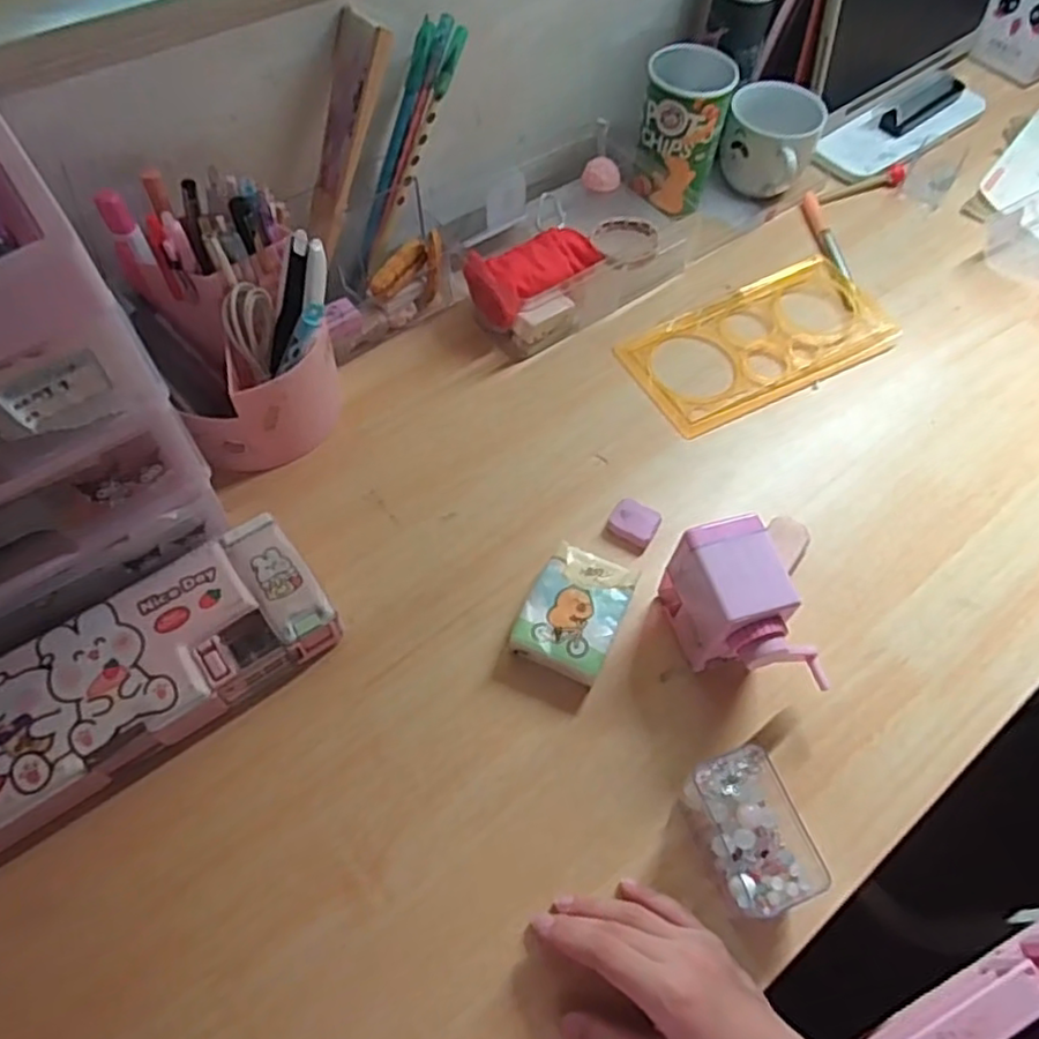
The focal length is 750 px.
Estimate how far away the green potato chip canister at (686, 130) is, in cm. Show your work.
Edge pixels: (705, 45), (653, 207)
Real span ≈ 13.9 cm
Apparent span = √((705 - 653)² + (207 - 45)²) = 170 px
Depth = focal length × real span / apparent span = 750 × 13.9 / 170 = 61.3 cm
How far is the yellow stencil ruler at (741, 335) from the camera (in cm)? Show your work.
Edge pixels: (647, 397), (868, 296)
Real span ≈ 18.7 cm
Apparent span = √((868 - 647)² + (397 - 296)²) = 243 px
Depth = focal length × real span / apparent span = 750 × 18.7 / 243 = 57.7 cm
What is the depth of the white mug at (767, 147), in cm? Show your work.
Edge pixels: (771, 80), (771, 199)
Real span ≈ 10.1 cm
Apparent span = 199 - 80 = 119 px
Depth = focal length × real span / apparent span = 750 × 10.1 / 119 = 63.7 cm
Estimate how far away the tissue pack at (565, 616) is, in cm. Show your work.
Edge pixels: (596, 555), (548, 667)
Real span ≈ 7.2 cm
Apparent span = √((596 - 548)² + (667 - 555)²) = 122 px
Depth = focal length × real span / apparent span = 750 × 7.2 / 122 = 44.3 cm
